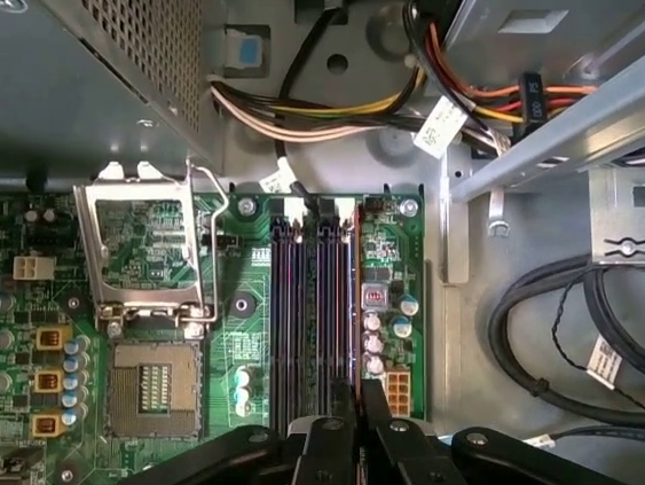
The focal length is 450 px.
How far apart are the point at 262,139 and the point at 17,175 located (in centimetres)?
11.5

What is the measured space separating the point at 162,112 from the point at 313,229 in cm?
8.2

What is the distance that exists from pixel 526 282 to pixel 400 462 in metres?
0.138

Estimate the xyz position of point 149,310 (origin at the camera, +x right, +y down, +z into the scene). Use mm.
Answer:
(-74, 29, 192)

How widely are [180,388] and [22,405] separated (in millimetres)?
70

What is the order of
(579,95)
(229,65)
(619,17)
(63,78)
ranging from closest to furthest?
(63,78) → (619,17) → (579,95) → (229,65)

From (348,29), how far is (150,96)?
125 millimetres

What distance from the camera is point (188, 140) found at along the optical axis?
0.161m

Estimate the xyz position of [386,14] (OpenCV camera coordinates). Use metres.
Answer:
(0.031, -0.110, 0.219)

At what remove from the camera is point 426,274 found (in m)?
0.208

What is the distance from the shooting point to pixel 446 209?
20.6 centimetres

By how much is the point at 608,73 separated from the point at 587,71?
1.1 cm

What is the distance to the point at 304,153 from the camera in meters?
0.214

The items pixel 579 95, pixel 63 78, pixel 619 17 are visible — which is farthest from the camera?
pixel 579 95

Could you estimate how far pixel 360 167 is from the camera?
0.700ft

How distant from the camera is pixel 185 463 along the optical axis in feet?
0.305

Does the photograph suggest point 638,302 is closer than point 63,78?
No

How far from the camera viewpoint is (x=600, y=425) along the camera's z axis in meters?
0.189

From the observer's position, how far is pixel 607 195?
159 millimetres

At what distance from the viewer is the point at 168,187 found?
0.179 meters

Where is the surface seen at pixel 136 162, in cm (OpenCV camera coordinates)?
(-7.3, -3.1, 17.8)

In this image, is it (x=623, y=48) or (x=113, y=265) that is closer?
(x=623, y=48)

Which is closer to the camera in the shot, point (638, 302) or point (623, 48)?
point (623, 48)
